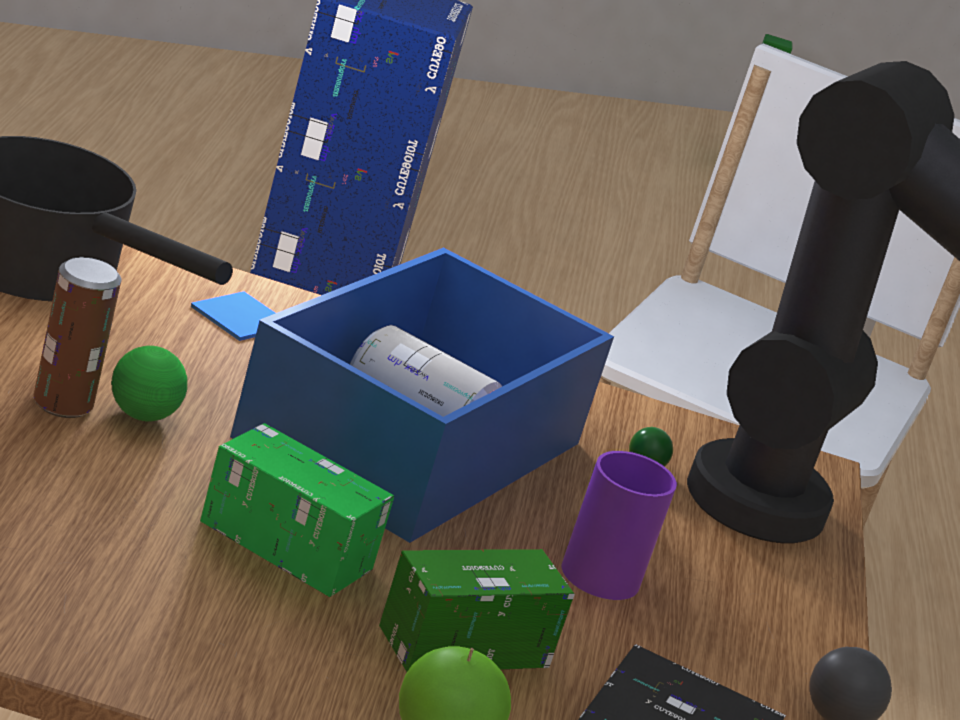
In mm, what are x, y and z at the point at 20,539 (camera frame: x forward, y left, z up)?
(1696, 361, -141)

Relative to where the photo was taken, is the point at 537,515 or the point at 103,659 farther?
the point at 537,515

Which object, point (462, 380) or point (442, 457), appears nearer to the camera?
point (442, 457)

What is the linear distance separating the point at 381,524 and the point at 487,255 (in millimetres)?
2693

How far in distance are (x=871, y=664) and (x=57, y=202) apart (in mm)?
951

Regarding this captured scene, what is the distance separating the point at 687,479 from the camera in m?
2.08

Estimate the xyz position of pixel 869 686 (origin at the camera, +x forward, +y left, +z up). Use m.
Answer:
(1.739, -0.313, -0.263)

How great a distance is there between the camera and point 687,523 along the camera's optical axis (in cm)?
201.2

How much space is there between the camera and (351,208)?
3.23 m

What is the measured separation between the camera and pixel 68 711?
1548mm

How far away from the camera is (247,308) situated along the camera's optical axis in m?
2.15

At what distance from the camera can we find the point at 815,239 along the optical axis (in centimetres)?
193.6

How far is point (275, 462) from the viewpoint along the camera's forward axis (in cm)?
175.7

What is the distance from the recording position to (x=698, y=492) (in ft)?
6.70

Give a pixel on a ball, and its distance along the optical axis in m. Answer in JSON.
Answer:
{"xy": [850, 685], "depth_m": 1.738}

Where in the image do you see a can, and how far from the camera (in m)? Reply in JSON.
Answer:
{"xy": [76, 337], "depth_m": 1.837}

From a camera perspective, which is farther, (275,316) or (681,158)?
(681,158)

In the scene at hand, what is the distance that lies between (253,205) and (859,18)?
6.846ft

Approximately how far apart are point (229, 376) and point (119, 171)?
262 mm
